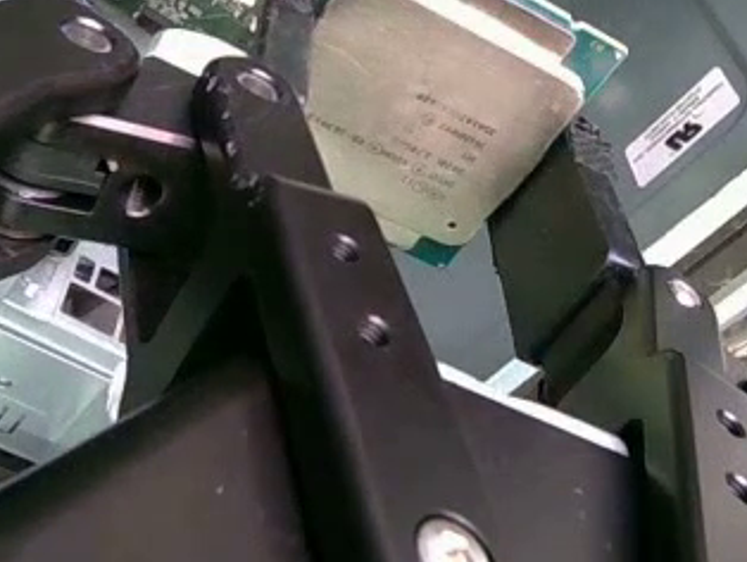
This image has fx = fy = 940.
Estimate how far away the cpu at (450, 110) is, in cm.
15.1
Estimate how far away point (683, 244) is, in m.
0.185
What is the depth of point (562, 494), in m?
0.084
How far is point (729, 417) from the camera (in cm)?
9.6
